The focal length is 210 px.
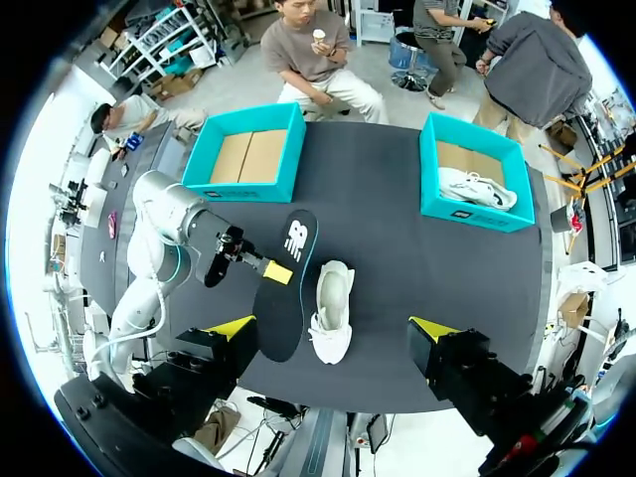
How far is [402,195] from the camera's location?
1.972 feet

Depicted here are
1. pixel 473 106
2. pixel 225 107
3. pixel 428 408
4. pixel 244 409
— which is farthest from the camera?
pixel 225 107

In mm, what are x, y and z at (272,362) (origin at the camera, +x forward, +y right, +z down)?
(567, -193, 372)

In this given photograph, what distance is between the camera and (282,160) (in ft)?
1.665

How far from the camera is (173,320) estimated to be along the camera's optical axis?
24.51 inches

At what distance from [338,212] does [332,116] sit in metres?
1.361

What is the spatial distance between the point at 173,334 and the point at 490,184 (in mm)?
1272

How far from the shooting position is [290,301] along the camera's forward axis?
12.37 inches

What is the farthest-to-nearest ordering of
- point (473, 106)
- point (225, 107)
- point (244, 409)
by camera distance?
point (225, 107)
point (473, 106)
point (244, 409)

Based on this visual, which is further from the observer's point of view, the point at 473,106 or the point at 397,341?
the point at 473,106

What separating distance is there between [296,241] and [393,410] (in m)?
0.634

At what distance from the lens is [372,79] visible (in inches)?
64.43

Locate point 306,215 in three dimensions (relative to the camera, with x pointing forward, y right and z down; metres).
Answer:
(0.321, -0.042, -0.046)

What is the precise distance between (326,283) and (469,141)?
0.677m

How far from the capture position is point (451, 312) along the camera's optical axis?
0.539 meters

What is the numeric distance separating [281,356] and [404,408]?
51.3 cm

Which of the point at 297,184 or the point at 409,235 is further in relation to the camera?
the point at 297,184

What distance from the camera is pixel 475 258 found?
0.552m

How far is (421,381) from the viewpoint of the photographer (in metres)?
0.515

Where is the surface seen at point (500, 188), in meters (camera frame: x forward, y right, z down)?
(0.485, 0.524, -0.178)

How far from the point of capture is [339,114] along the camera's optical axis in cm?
154.3

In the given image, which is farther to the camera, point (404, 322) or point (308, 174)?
point (308, 174)

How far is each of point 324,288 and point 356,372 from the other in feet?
0.945
